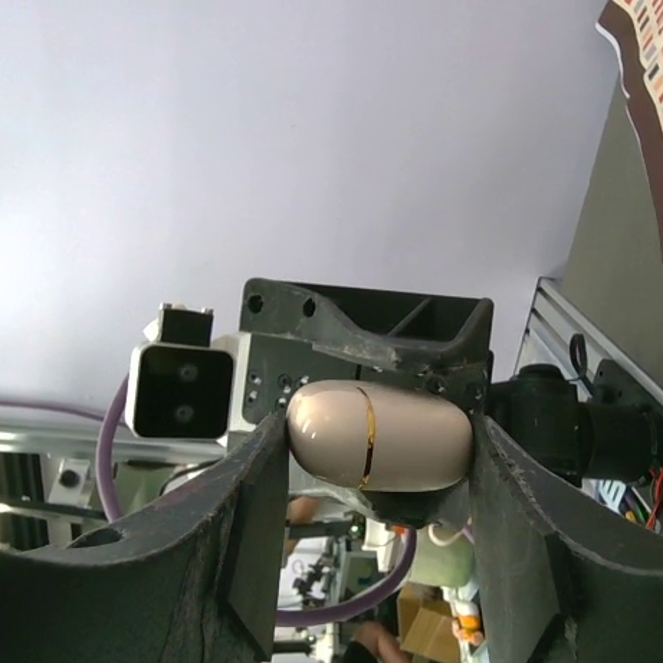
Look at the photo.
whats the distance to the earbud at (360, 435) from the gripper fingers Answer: 2.2 cm
